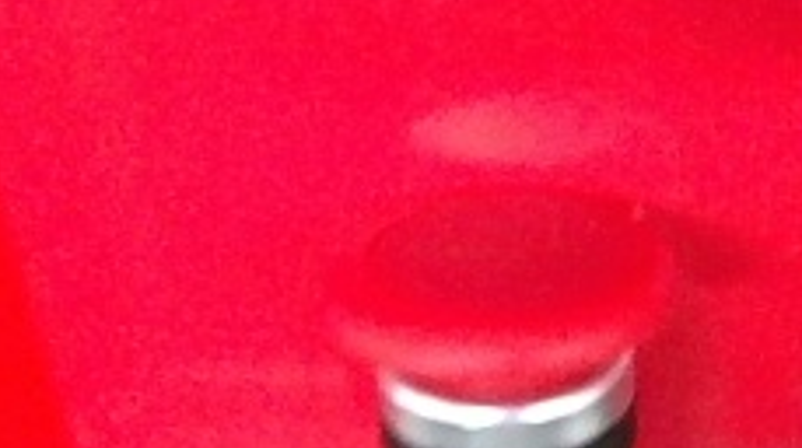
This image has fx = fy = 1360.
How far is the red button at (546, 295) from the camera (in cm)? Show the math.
Physical span ≈ 3.5 cm
Edges: (337, 295), (667, 295)
Span in pixels = 667 − 337 = 330 px
Depth = focal length × physical span ÷ span in pixels = 1360 × 3.5 ÷ 330 = 14.4 cm
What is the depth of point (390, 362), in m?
0.140
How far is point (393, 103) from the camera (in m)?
0.164
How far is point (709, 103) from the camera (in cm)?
16.2
